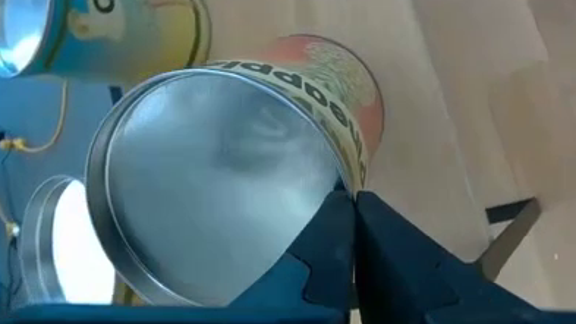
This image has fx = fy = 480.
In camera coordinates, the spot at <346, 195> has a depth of ten centimetres.
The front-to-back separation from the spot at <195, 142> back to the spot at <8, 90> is two hundred twenty-eight centimetres.
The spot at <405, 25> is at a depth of twenty-one centimetres.
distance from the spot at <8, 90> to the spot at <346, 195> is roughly two hundred seventy-two centimetres
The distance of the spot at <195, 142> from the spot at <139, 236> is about three centimetres.
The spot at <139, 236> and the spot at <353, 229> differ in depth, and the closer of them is the spot at <353, 229>.
